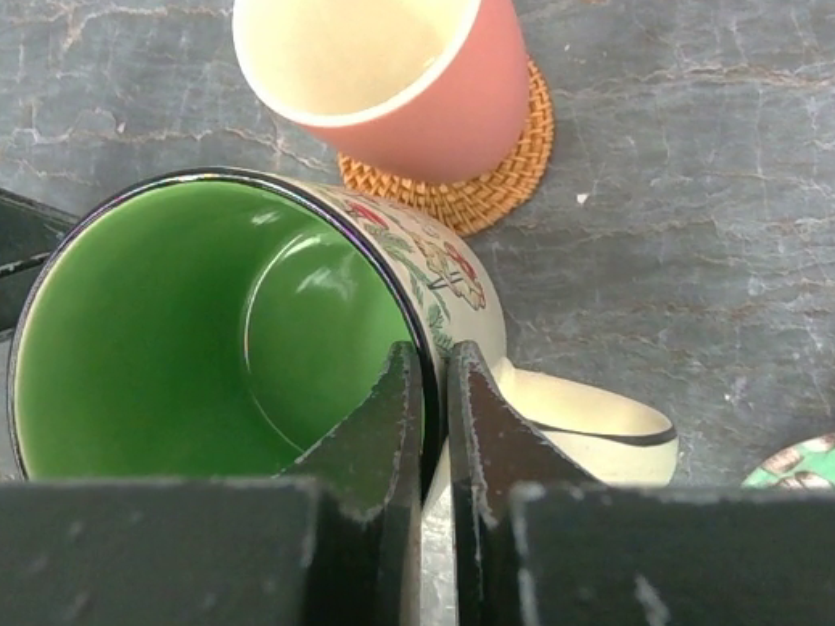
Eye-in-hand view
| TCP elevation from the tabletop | 13.8 cm. |
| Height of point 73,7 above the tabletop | 0.0 cm. |
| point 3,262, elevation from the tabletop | 9.8 cm. |
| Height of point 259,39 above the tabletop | 10.6 cm. |
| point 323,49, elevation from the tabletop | 7.8 cm. |
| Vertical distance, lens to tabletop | 28.0 cm. |
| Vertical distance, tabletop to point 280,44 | 9.8 cm. |
